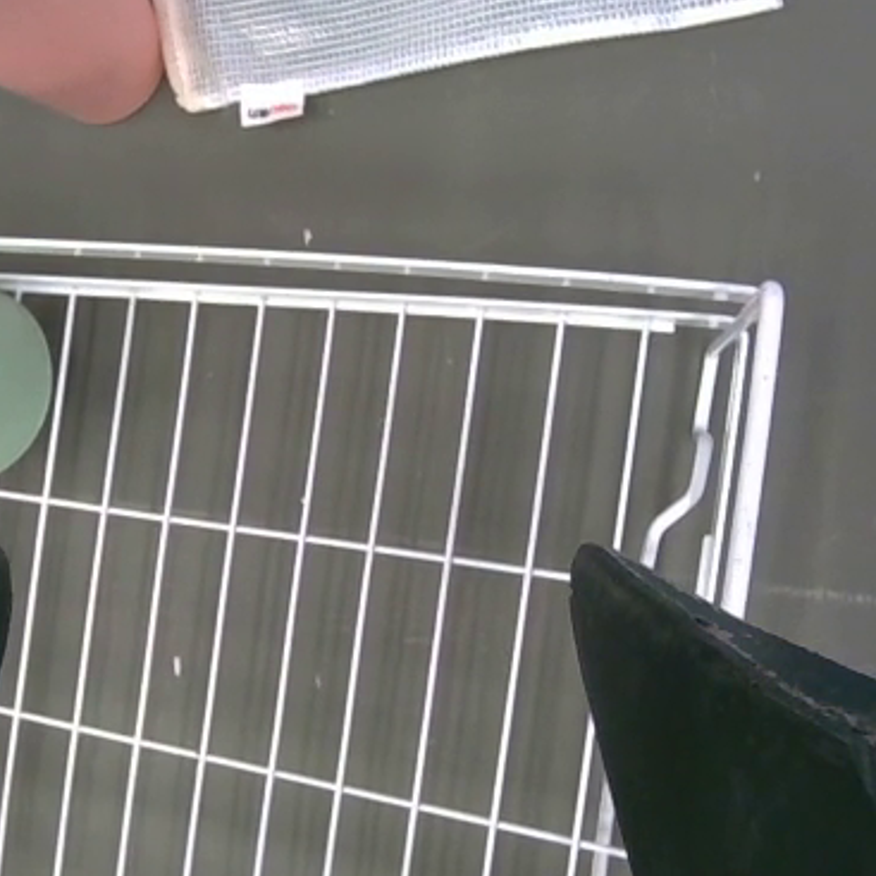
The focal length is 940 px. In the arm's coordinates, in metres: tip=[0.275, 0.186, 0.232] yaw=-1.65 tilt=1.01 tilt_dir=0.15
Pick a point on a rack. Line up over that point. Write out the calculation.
Rack: pixel (242, 531)
Spot straight below the gripper: (482, 544)
Offset right in the image ~ -0.097 m
Offset up in the image ~ 0.003 m
Image right, in the arm's axes = (cos(yaw), sin(yaw)) = (cos(-1.65), sin(-1.65)) = (-0.079, -0.997)
Image up, in the arm's axes = (-sin(yaw), cos(yaw)) = (0.997, -0.079)
Move = offset right * image right + offset up * image up = -0.097 * (-0.079, -0.997) + 0.003 * (0.997, -0.079) = (0.011, 0.096) m
Target = tip + move = (0.275, 0.186) + (0.011, 0.096) = (0.286, 0.282) m
Distance to move = sqrt(0.011**2 + 0.096**2) = 0.097 m
Lined up to begin with (within 0.02 m)? 0.097 >= 0.02, so no
